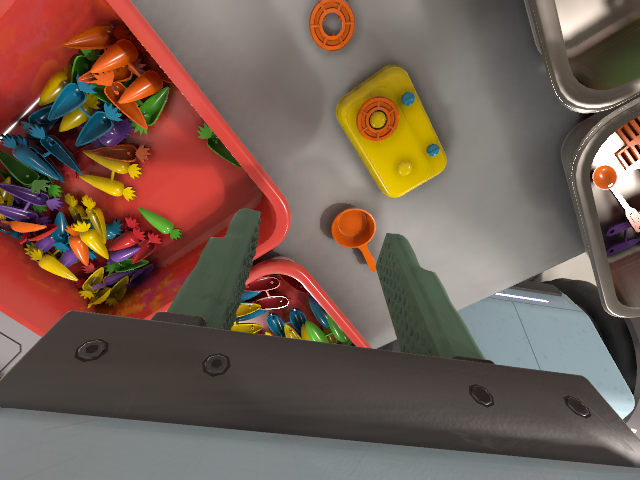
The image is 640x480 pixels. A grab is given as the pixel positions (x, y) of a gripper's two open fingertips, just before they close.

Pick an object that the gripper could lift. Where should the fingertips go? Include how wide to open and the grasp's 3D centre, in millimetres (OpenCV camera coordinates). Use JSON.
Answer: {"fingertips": [[350, 164], [437, 106]], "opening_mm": 79, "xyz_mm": [57, -82, 254]}

